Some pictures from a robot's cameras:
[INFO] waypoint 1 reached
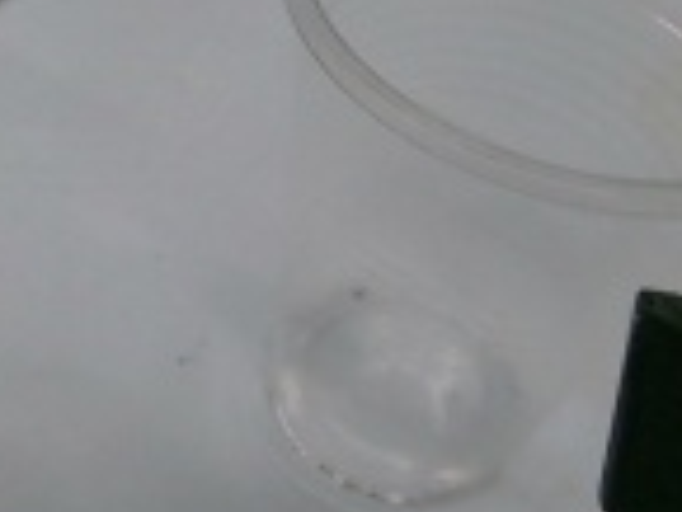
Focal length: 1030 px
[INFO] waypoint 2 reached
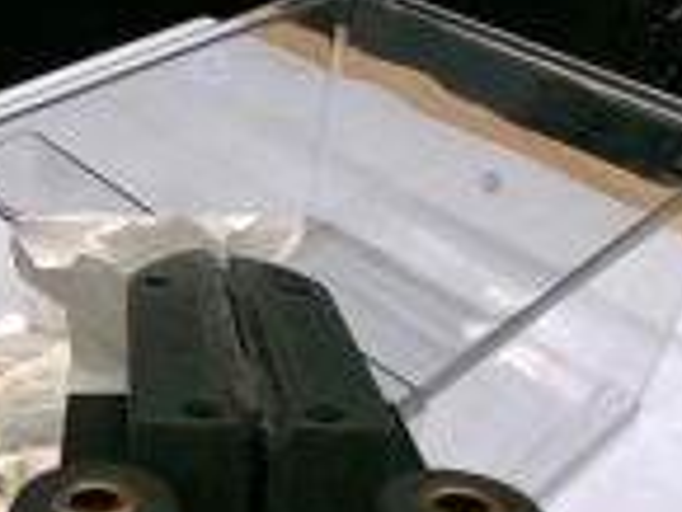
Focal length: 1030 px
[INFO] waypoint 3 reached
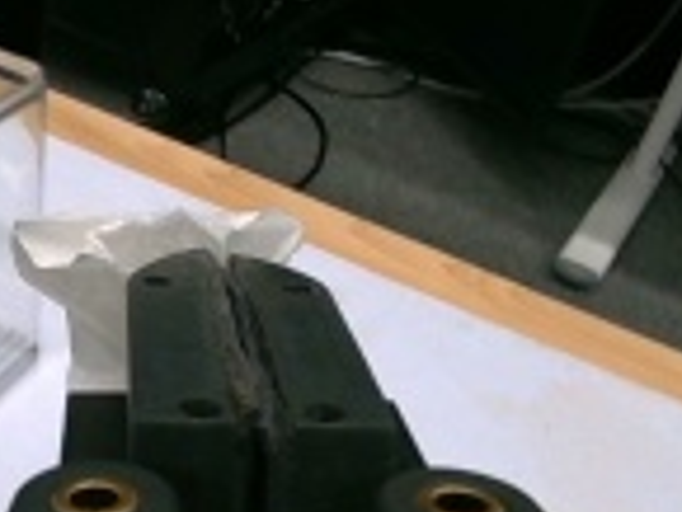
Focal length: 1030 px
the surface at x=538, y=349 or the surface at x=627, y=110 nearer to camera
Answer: surface at x=538, y=349
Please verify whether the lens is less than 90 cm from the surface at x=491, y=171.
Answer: nope
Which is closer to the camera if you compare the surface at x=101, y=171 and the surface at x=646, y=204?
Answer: surface at x=101, y=171
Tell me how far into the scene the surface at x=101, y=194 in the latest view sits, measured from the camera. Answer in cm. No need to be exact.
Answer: 43
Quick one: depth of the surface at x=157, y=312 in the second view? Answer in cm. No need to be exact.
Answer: 10
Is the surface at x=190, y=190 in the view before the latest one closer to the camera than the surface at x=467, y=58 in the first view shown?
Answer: nope
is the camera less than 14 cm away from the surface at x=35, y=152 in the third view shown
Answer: nope
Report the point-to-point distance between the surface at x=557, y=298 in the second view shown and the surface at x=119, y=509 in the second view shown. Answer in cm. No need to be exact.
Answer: 19
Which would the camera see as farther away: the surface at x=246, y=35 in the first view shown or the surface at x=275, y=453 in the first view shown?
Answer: surface at x=246, y=35 in the first view shown
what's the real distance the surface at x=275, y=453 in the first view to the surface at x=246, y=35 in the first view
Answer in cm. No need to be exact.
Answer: 12
